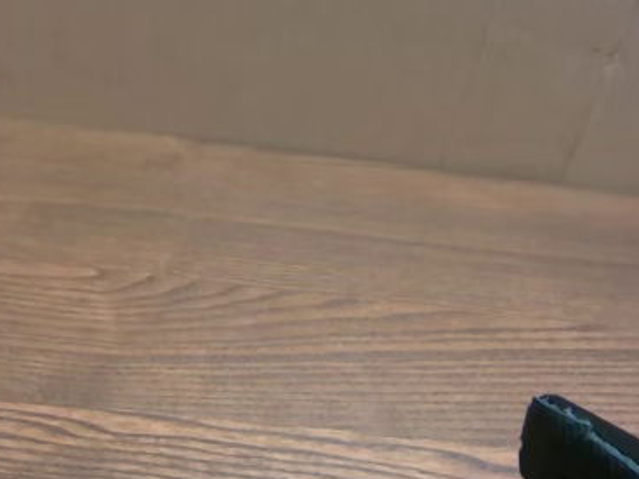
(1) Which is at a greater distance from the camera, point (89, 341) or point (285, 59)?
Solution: Farther: point (285, 59)
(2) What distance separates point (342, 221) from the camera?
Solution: About 20.0 inches from the camera.
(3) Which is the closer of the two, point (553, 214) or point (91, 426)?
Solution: Point (91, 426) sits closer.
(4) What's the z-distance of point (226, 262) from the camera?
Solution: The depth is 16.7 inches.
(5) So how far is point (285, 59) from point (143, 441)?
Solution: Around 16.2 inches, point to point.
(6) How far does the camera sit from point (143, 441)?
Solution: Roughly 11.0 inches.
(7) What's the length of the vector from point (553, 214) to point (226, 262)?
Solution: 14.1 inches or so.
